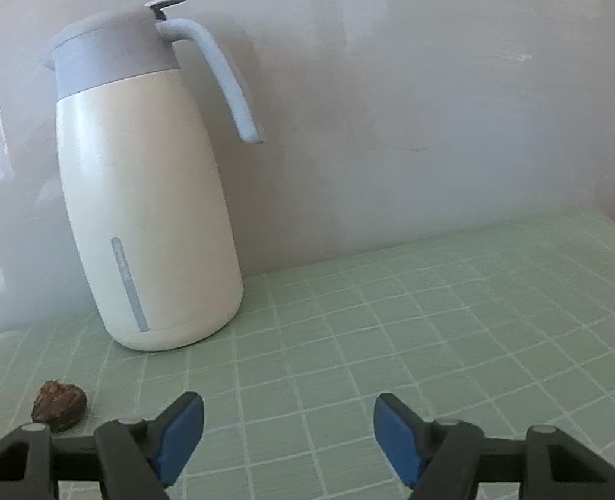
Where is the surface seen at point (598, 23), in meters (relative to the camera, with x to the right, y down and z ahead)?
(0.382, -0.311, 0.436)

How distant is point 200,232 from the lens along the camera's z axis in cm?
32.8

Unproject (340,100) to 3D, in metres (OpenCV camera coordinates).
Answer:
(0.033, -0.150, 0.426)

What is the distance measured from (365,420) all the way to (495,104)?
0.38 meters

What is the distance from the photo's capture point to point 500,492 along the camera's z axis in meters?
0.17

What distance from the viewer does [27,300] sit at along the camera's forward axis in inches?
16.95

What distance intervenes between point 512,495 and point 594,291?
247 millimetres

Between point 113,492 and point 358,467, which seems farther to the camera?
point 358,467

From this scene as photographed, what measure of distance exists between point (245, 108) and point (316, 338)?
177mm

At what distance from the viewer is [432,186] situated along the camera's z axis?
47.1cm

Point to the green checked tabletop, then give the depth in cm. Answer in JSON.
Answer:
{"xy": [477, 322], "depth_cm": 32.1}

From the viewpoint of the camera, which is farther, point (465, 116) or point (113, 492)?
point (465, 116)

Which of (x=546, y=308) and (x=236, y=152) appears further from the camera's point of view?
(x=236, y=152)

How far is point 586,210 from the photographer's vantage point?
51.3 cm

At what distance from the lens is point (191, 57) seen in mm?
379

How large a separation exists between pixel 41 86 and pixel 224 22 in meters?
0.19

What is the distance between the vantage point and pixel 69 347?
36.2cm

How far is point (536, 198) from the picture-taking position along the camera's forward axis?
19.61 inches
